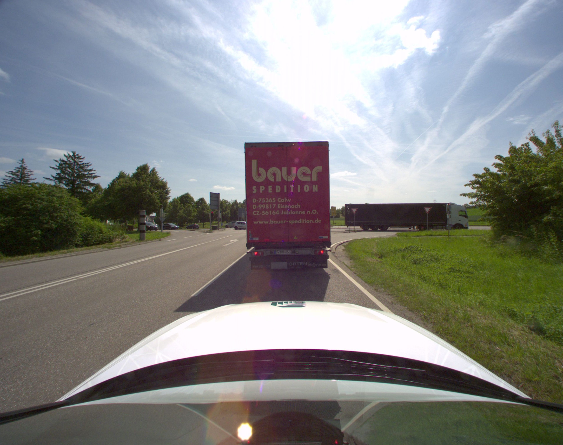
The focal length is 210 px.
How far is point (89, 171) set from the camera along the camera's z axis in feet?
164

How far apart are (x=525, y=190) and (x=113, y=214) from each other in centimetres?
4185

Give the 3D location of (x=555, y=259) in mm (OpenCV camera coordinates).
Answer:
(8903, 1249, 6946)

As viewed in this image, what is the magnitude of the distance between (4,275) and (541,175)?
55.8 ft

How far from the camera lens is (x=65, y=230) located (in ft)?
45.8

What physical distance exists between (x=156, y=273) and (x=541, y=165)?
43.7ft

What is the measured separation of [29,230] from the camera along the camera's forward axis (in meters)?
12.5

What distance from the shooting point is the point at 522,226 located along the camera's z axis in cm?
955

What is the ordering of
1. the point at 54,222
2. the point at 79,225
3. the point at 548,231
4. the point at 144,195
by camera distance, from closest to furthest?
the point at 548,231
the point at 54,222
the point at 79,225
the point at 144,195

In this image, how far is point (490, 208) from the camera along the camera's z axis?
10.4 m

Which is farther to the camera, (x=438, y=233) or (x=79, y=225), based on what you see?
(x=438, y=233)

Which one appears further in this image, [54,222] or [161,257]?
[54,222]

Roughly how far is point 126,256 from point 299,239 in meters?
8.52

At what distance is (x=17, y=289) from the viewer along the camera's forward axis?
4.95 meters

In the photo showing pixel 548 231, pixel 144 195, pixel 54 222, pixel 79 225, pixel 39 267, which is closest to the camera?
pixel 39 267

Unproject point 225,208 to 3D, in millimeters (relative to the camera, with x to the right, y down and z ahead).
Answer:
(-22107, -4786, 77139)

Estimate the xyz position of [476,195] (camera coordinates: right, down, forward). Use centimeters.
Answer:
(1058, -144, 1170)

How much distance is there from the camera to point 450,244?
43.8 feet

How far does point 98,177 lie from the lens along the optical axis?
51016mm

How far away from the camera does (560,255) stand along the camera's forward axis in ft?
23.2

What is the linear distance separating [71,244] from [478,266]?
75.7 ft

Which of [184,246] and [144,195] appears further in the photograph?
[144,195]

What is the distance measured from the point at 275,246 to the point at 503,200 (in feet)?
37.6
